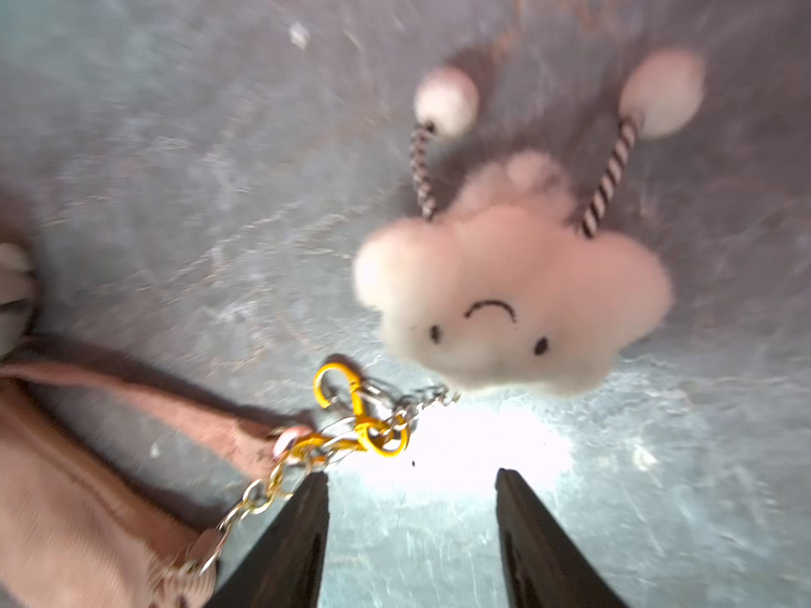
Q: whats the distance to the bag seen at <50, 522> from the gripper fingers
Give it in centimetres.
A: about 30.9 cm
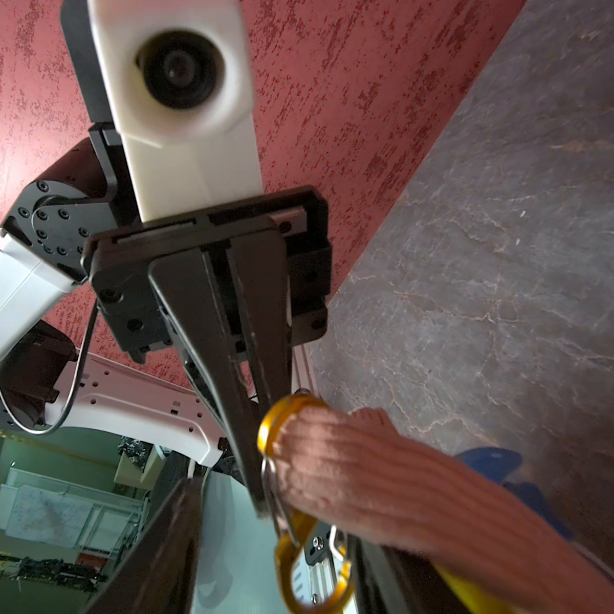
Q: whats the distance to the gold clip from the gripper fingers
Give it in centimetres.
A: about 1.1 cm
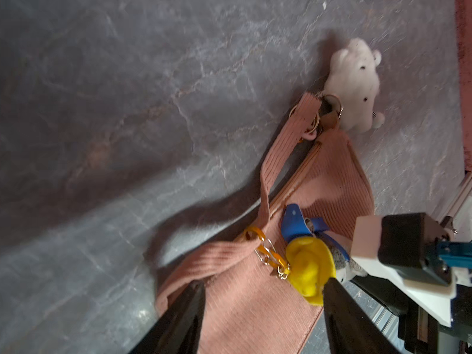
Q: whats the distance to the pink strap seen at <215, 256> from the gripper fingers
Give it in centimetres.
A: about 6.5 cm
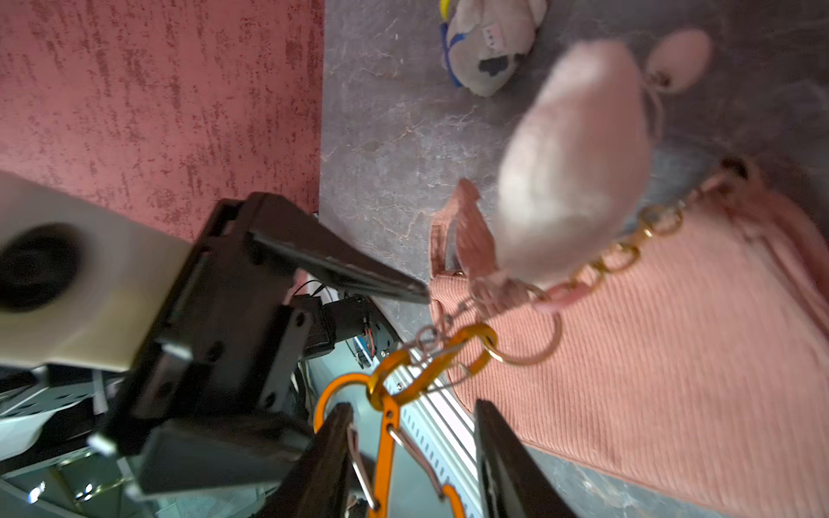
Q: whats the distance to the bag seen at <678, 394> from the gripper fingers
Give it in centimetres.
A: about 16.2 cm
